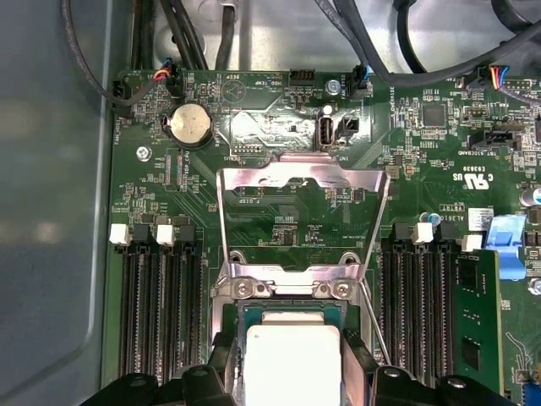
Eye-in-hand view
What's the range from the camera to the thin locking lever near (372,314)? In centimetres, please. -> 15.2 centimetres
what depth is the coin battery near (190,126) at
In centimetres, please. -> 16.3 centimetres
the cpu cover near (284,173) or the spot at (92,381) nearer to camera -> the cpu cover near (284,173)
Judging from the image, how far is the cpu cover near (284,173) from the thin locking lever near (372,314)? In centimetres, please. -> 8.0 centimetres
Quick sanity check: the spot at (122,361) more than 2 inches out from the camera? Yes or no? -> yes
